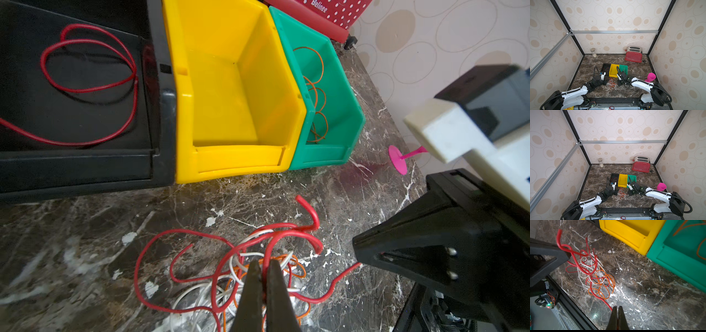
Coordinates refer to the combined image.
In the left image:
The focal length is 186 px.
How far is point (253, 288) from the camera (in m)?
0.07
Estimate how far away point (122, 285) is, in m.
0.13
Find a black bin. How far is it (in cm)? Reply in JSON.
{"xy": [86, 169], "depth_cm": 11.1}
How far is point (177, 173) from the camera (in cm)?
14.1
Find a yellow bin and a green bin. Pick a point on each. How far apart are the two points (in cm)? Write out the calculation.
Yellow bin: at (258, 71), depth ≈ 23.2 cm
Green bin: at (341, 95), depth ≈ 27.0 cm
Offset in the image plane ≈ 12.0 cm
Depth offset = 27.0 - 23.2 = 3.8 cm
Straight-line distance = √(offset in the image plane² + depth offset²) = √(12.0² + 3.8²) = 12.6 cm
